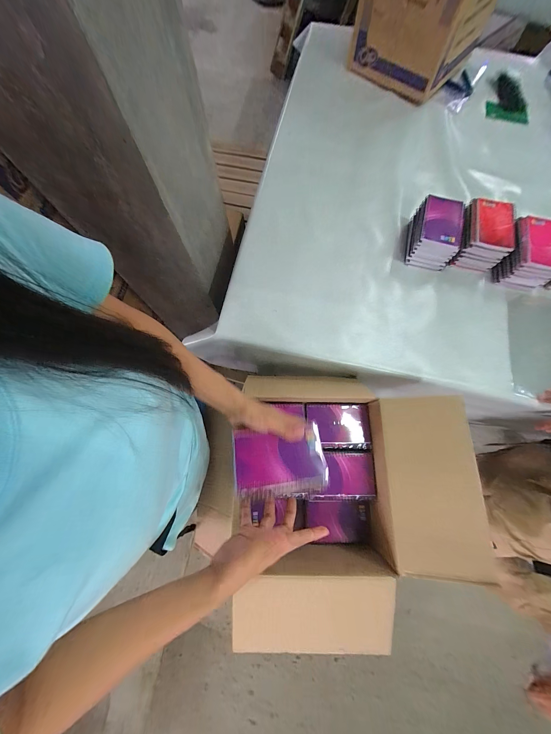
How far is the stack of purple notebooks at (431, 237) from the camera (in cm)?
62.9
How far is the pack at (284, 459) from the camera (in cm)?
37.6
